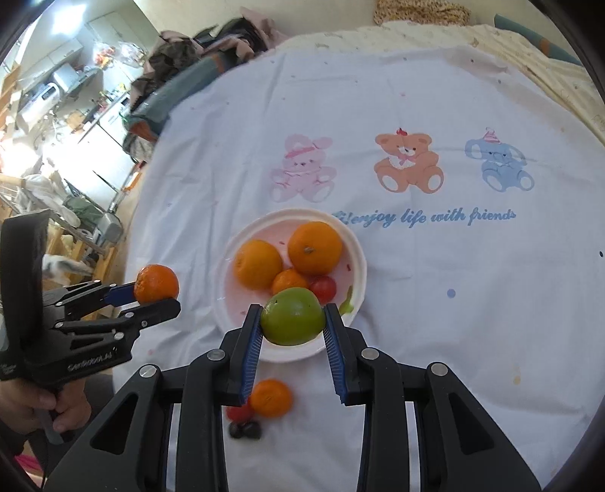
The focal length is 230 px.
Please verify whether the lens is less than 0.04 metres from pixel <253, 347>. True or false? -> False
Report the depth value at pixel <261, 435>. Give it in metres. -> Approx. 0.200 metres
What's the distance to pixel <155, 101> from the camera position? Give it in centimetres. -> Approx. 40.8 centimetres
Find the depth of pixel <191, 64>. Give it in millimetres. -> Approx. 563 millimetres
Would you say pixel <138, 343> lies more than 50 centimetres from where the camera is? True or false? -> False
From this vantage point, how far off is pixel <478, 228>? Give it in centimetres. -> Approx. 21.7 centimetres
